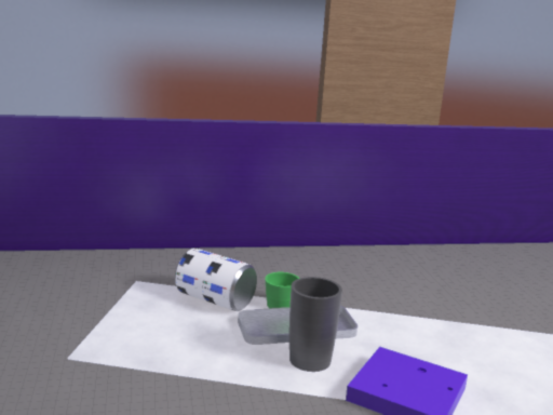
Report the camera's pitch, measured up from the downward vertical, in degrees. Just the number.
72

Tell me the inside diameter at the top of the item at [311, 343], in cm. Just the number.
5.8

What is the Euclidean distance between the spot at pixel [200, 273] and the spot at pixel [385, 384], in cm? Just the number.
33.3

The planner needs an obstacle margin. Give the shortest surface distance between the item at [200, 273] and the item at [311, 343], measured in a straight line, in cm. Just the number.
12.2

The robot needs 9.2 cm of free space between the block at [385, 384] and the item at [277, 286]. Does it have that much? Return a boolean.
True

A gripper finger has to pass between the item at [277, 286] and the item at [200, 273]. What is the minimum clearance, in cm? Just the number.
1.3

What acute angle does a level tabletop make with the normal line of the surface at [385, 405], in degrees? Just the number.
1

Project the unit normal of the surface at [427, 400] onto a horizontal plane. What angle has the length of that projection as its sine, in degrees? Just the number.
0

